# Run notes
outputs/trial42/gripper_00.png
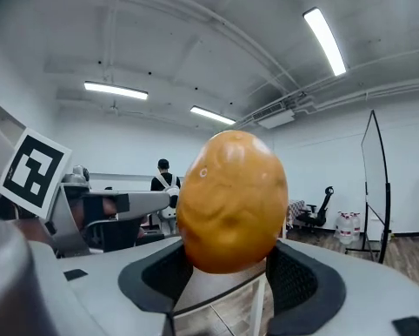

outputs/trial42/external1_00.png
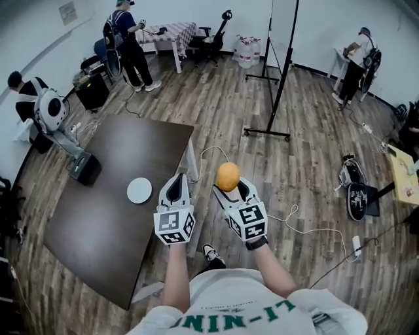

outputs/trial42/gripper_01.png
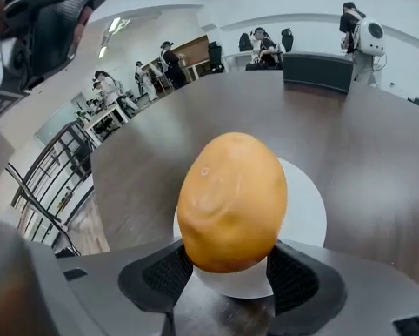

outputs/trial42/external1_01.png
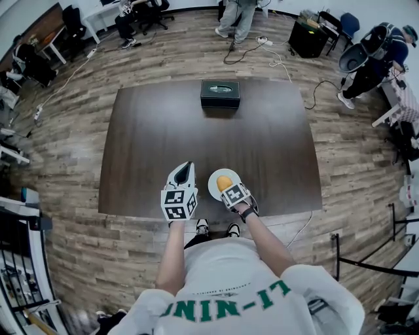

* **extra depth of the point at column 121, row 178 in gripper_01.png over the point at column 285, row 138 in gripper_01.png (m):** 0.09
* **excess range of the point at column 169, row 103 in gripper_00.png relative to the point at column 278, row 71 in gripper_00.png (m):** 1.23
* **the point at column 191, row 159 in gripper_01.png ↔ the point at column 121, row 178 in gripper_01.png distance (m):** 0.18
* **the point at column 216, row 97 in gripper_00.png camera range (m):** 3.55
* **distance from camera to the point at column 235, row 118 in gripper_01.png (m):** 0.29
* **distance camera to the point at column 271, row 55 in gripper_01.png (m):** 1.97
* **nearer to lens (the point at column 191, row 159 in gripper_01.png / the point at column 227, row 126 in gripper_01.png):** point at column 191, row 159 in gripper_01.png
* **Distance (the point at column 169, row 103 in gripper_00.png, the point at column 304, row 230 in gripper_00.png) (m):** 5.17
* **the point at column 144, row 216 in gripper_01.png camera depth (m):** 0.19
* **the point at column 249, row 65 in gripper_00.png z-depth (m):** 2.29
